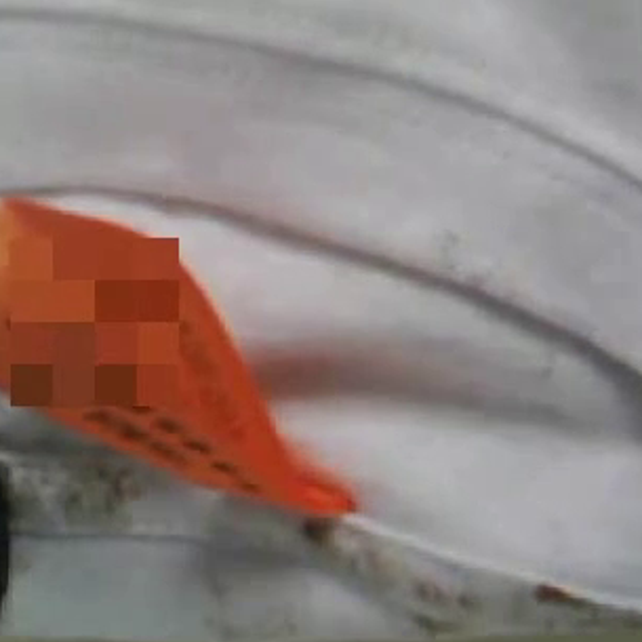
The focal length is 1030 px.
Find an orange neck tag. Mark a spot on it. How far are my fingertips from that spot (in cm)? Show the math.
Where the fingertips would meet: at (412, 494), depth ≈ 12.0 cm
Orange neck tag: at (108, 350), depth ≈ 10.2 cm
Forward = object depth − fingertip depth = 10.2 − 12.0 = -1.8 cm
Right of the fingertips ≈ -3.0 cm
Down from the fingertips ≈ -1.9 cm
Total distance = √(forward² + right² + down²) = √((-1.8)² + (-3.0)² + (-1.9)²) = 4.0 cm
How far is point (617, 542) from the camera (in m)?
0.116
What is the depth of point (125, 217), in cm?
10.9
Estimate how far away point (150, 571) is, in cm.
12.6
